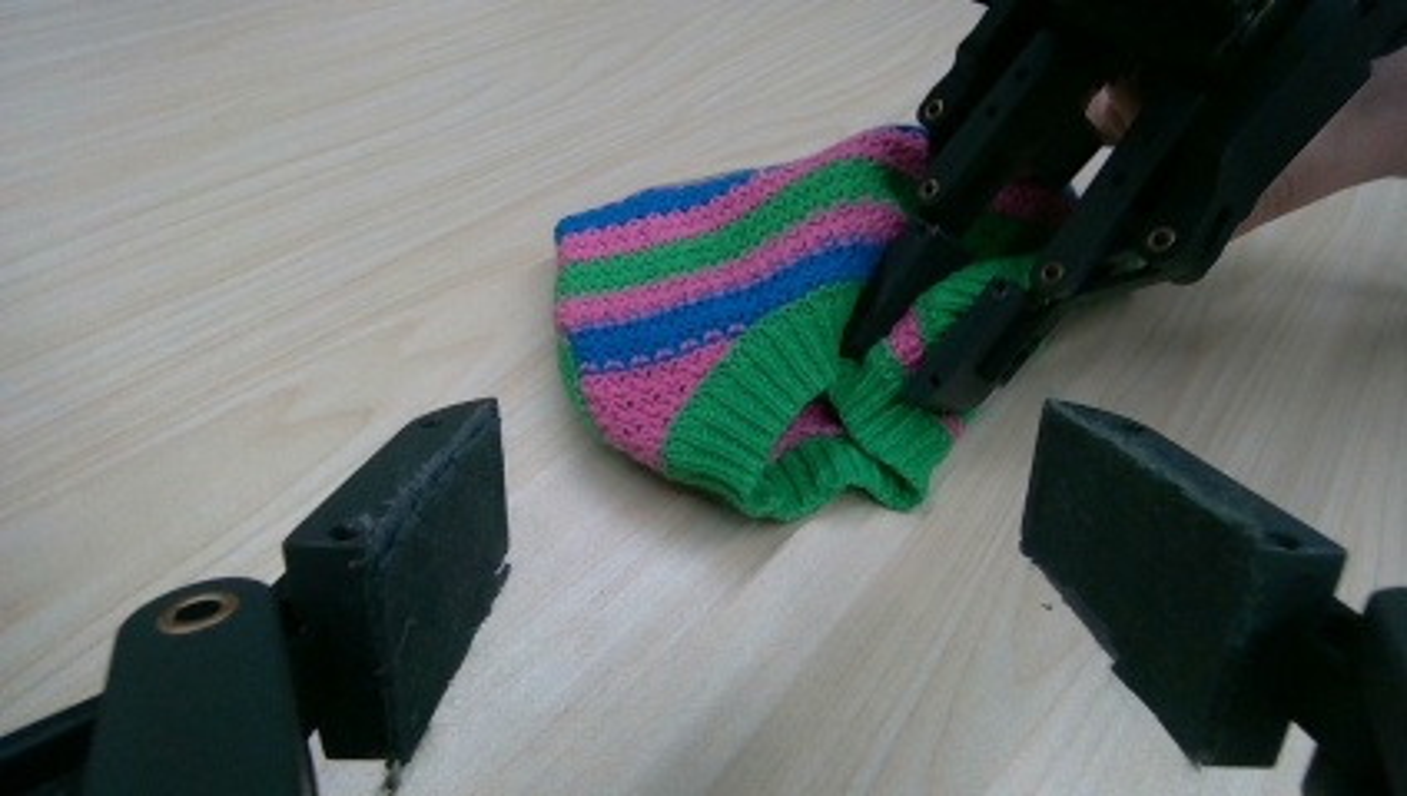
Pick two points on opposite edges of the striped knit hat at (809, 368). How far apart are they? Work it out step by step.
Physical size ≈ 9.6 cm
Opposite edges: (755, 171), (843, 488)
Apparent size = √((843 − 755)² + (488 − 171)²) = 329 px
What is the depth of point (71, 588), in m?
0.159
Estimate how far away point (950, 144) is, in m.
0.189
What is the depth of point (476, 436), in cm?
9.0
